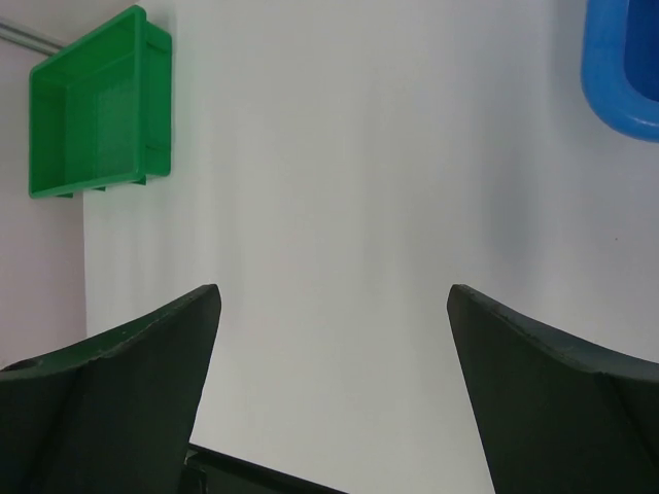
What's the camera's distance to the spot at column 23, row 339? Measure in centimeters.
73.9 centimeters
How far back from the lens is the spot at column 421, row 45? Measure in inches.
14.7 inches
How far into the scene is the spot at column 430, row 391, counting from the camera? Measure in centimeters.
36.9 centimeters
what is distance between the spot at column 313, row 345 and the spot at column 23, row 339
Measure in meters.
0.631 meters
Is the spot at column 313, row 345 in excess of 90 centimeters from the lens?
nope
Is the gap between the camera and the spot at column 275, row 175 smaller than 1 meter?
yep
